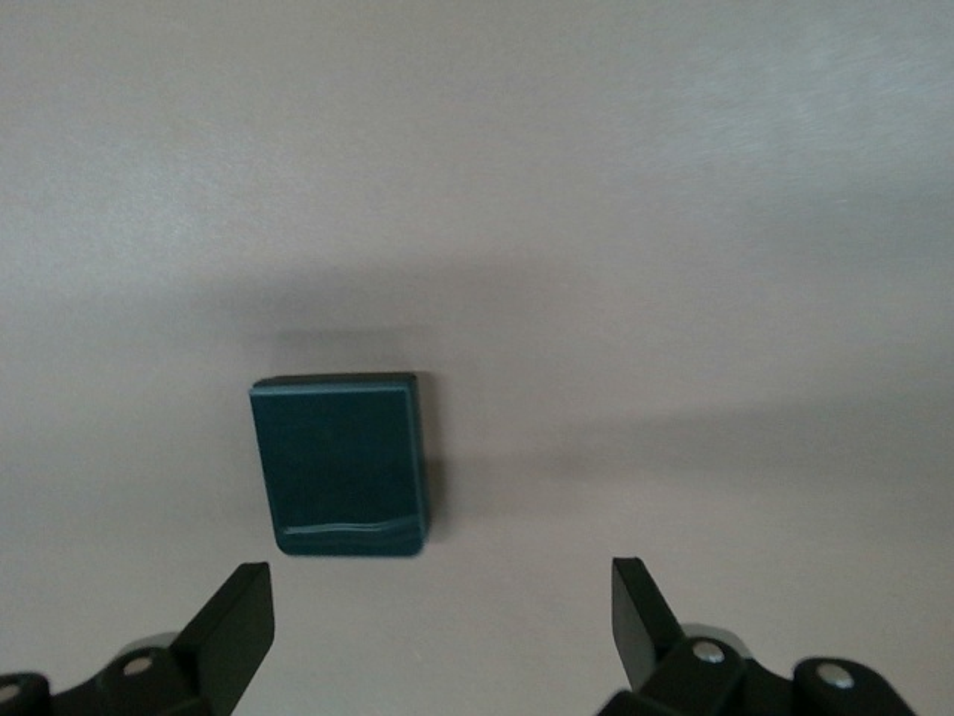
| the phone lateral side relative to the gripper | left |
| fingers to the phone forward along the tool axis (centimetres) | 8.1 |
